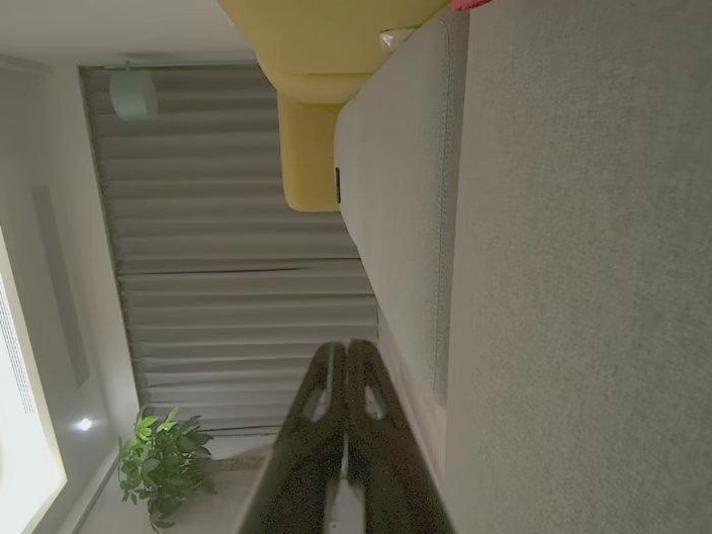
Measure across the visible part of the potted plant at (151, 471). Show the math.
Real span ≈ 60.7 cm
Endpoints: (121, 475), (209, 466)
Span in pixels = √((209 − 121)² + (475 − 466)²) = 88 px
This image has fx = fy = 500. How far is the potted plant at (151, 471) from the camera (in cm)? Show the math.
Depth = focal length × real span ÷ span in pixels = 500 × 60.7 ÷ 88 = 344.9 cm
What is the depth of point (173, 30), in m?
2.398
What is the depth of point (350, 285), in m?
4.078
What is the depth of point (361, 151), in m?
1.243
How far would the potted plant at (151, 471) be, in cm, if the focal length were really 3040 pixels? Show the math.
Depth = focal length × real span ÷ span in pixels = 3040 × 60.7 ÷ 88 = 2096.9 cm
